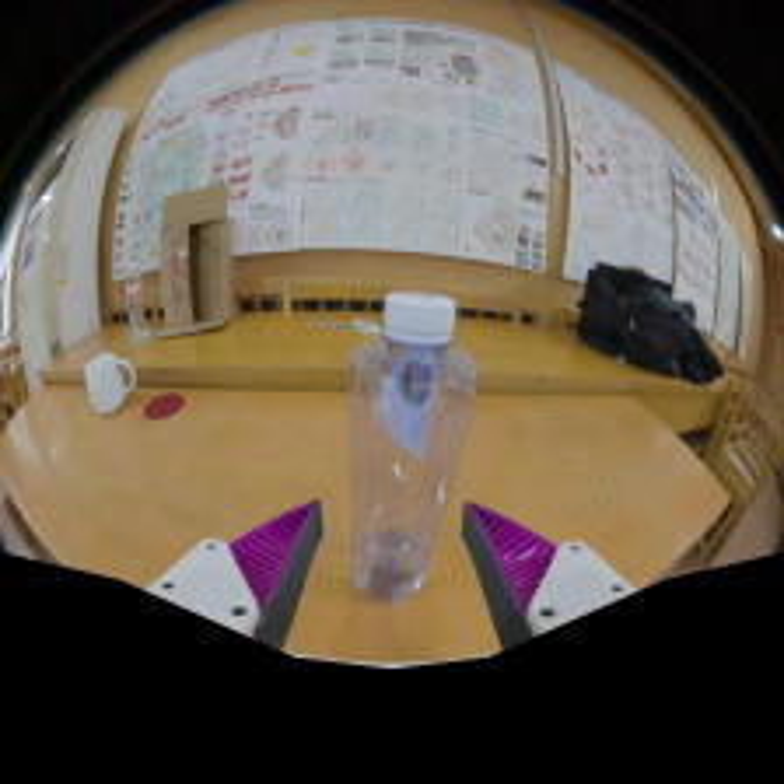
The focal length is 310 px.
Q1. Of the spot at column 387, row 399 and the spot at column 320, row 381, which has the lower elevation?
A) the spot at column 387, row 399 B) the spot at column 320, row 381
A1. B

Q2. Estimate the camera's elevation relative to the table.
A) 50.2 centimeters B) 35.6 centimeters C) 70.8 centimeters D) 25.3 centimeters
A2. D

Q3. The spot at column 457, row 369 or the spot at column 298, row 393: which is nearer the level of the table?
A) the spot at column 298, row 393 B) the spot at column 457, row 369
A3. A

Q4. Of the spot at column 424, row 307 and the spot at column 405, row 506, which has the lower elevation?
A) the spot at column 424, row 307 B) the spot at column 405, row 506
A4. B

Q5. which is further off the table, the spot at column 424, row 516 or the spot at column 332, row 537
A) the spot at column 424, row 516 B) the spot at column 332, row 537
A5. A

